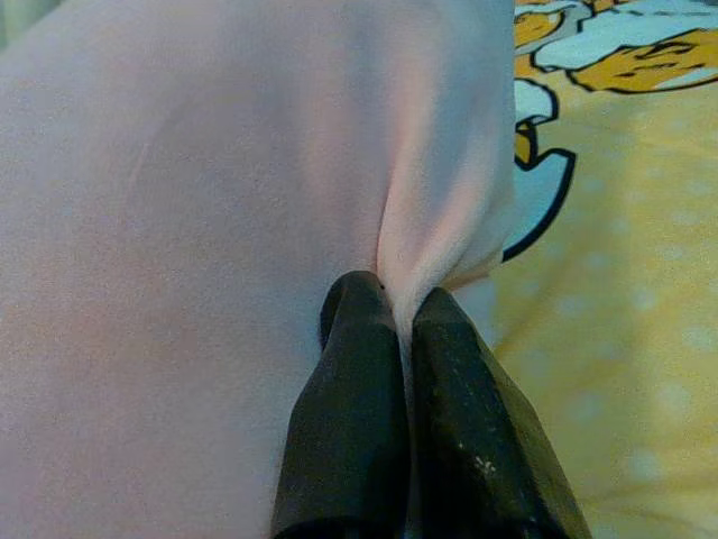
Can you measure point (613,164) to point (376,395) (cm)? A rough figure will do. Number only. 26
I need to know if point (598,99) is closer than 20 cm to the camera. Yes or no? no
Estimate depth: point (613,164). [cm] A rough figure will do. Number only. 26
